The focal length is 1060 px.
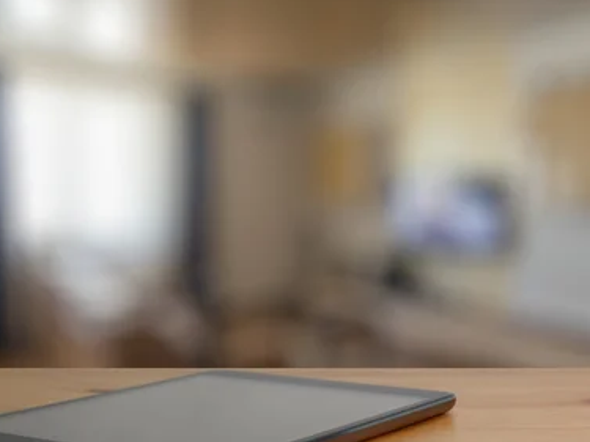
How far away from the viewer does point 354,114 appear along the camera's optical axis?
7.37m

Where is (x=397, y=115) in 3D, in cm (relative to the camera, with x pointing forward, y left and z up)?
(660, -64, 66)

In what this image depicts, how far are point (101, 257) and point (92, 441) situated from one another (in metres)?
7.19

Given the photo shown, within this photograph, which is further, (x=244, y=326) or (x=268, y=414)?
(x=244, y=326)

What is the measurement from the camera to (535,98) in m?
5.13

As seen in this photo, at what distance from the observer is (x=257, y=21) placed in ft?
14.7

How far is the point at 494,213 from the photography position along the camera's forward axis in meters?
5.42

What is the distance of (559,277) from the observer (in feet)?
16.5

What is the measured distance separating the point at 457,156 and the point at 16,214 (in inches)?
116

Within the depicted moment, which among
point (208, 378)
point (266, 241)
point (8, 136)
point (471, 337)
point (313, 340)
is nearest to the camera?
point (208, 378)

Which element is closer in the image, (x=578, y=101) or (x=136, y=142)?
(x=578, y=101)

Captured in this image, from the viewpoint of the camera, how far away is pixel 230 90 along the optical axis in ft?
27.2

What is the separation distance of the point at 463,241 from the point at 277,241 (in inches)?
120

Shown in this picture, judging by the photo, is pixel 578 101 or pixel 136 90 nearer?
pixel 578 101

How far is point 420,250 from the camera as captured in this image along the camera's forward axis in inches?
239

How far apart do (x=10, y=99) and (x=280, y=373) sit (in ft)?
22.0

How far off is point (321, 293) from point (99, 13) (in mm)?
3111

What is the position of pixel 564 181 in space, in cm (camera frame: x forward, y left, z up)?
(493, -126, 18)

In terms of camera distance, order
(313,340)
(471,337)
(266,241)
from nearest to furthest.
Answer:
(471,337) < (313,340) < (266,241)

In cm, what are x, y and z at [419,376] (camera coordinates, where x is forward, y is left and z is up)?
(56, -7, -8)

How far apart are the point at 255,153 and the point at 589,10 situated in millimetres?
4107

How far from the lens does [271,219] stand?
846cm

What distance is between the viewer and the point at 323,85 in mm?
8134
